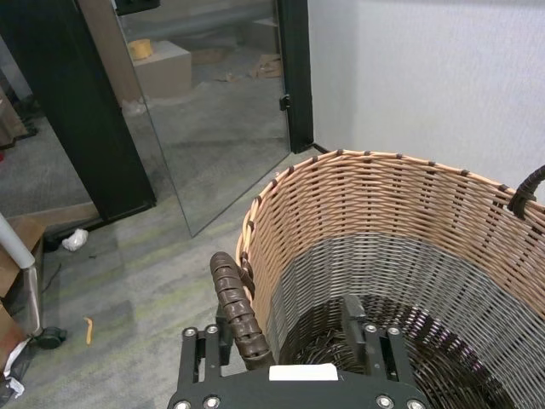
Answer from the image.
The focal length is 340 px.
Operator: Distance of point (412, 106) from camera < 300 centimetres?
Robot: Yes
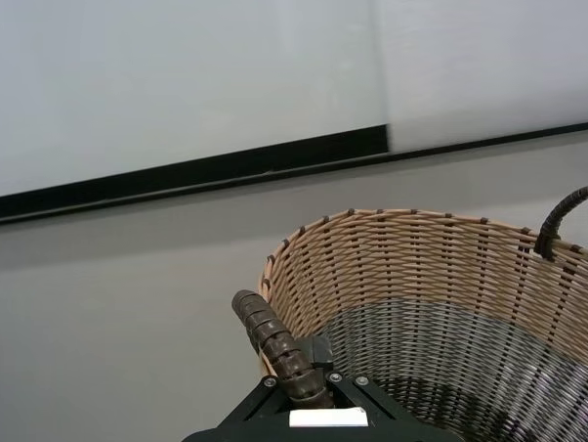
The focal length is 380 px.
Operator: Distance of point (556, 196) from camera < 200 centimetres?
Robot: Yes
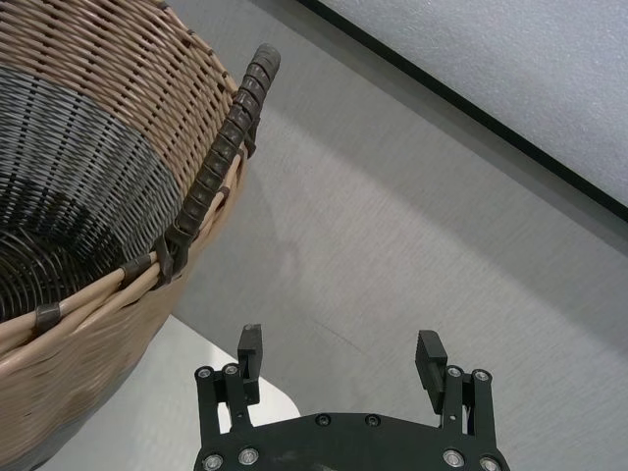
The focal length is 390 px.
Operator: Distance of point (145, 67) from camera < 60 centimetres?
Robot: Yes
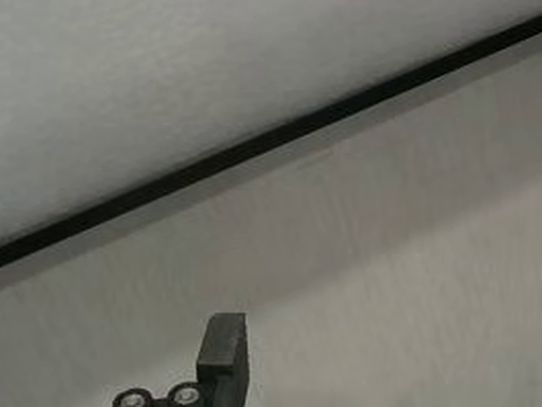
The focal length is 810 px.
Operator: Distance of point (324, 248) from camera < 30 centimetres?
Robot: No
